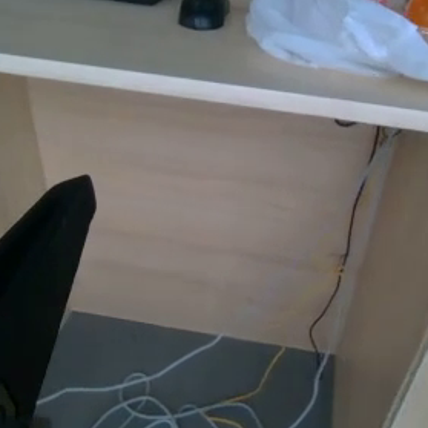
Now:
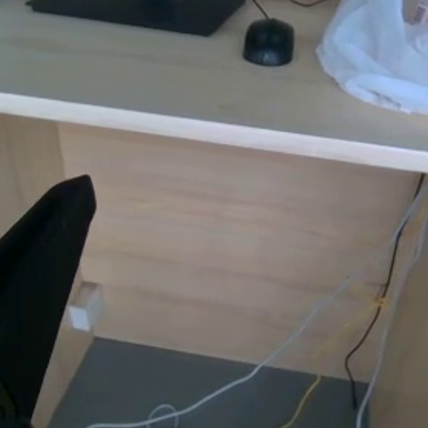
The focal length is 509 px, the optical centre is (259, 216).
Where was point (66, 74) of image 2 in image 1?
[12, 33]
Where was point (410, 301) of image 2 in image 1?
[364, 269]
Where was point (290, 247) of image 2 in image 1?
[253, 219]
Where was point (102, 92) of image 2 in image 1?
[41, 48]
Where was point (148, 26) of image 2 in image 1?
out of view
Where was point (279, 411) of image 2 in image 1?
[246, 379]
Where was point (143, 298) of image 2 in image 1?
[116, 271]
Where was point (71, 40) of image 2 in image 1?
[22, 6]
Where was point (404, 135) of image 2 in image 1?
[306, 85]
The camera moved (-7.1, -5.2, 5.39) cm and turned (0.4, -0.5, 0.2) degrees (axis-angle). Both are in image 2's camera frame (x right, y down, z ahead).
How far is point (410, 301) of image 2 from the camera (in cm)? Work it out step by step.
Match in image 1: (364, 269)
Lens distortion: small
Corrected for the turn = (364, 269) rotated by (-0.4, 0.5, -0.2) degrees = (369, 272)
Shift in x = 369 - 410 = -41 px
Pixels from centre = 369 - 259 = 110 px
Depth = (focal length * move right - pixels from centre * move ahead) / shift = (509 * (-7.1) - 110 * 5.39) / (-41) = (-3613.9 - 592.9) / (-41) = -4206.8 / (-41) = 102.6 cm
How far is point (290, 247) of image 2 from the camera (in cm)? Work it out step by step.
Match in image 1: (253, 219)
Lens distortion: small
Corrected for the turn = (253, 219) rotated by (-0.4, 0.5, -0.2) degrees = (257, 223)
Shift in x = 257 - 290 = -33 px
Pixels from centre = 257 - 259 = -2 px
Depth = (focal length * move right - pixels from centre * move ahead) / shift = (509 * (-7.1) - (-2) * 5.39) / (-33) = (-3613.9 - (-10.78)) / (-33) = -3603.12 / (-33) = 109.2 cm
